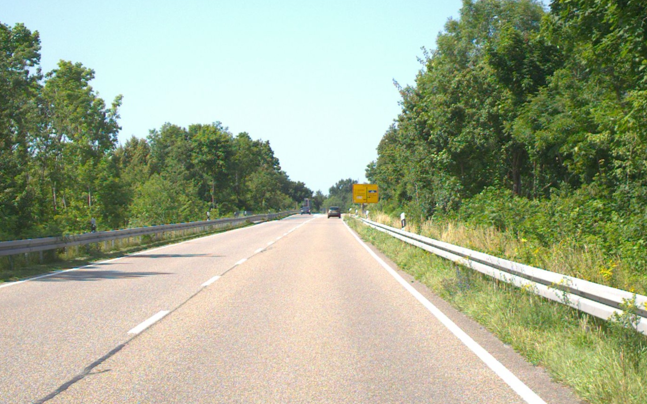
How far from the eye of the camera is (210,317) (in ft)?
71.3

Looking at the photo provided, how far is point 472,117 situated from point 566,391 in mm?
52647

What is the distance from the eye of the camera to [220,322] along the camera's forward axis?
817 inches

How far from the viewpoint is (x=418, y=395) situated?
12.8 m

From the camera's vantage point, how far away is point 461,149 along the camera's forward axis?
238 feet

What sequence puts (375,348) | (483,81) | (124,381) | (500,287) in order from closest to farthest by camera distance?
(124,381) → (375,348) → (500,287) → (483,81)

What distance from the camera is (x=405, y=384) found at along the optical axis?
44.7 ft

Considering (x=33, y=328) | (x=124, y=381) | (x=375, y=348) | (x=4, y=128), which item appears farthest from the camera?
(x=4, y=128)

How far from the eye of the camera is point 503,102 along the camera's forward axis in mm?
62477

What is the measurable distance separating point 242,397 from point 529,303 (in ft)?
21.6

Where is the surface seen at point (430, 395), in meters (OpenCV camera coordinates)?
(0.85, 1.53, 12.81)

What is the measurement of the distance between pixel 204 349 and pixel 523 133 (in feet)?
158

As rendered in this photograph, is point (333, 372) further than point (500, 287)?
No

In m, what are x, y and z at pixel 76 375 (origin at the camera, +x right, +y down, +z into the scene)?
(-2.18, 1.52, 14.28)

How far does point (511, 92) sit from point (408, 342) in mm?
45536

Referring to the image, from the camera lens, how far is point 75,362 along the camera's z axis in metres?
15.5

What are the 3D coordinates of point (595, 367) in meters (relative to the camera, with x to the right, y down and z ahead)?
(2.19, 1.33, 13.06)

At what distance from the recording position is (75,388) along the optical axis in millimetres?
13330

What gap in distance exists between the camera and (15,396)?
42.1ft

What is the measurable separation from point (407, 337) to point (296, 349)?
1.99 meters

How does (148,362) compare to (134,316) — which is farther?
(134,316)

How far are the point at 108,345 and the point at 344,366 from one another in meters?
3.42

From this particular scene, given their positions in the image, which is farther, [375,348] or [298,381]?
[375,348]
